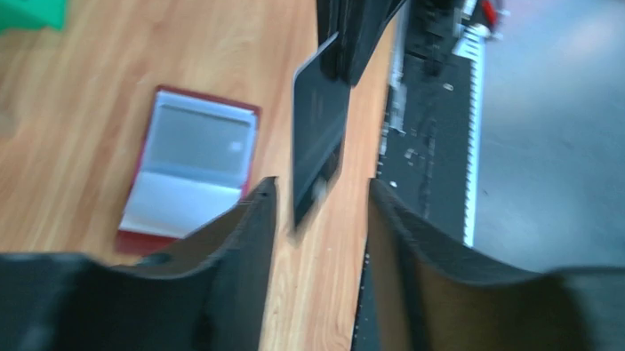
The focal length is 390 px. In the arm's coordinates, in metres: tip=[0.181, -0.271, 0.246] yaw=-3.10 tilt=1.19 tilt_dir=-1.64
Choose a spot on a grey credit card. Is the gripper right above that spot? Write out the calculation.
Grey credit card: at (319, 89)
Spot straight below the gripper: (254, 225)
Offset right in the picture ≈ -0.008 m (measured parallel to the ground, though from here the point appears right of the landing spot)
Offset up in the picture ≈ 0.028 m
Picture right, in the arm's axes = (cos(yaw), sin(yaw)) = (cos(-3.10), sin(-3.10)) = (-0.999, -0.042)
Picture up, in the arm's axes = (-sin(yaw), cos(yaw)) = (0.042, -0.999)
Move = offset right · picture right + offset up · picture up = -0.008 · (-0.999, -0.042) + 0.028 · (0.042, -0.999) = (0.009, -0.028) m
Target = tip + move = (0.181, -0.271) + (0.009, -0.028) = (0.190, -0.299) m
Length of the move = √(0.009² + (-0.028)²) = 0.029 m
Lined up (within 0.02 m)? 0.029 ≥ 0.02, so no
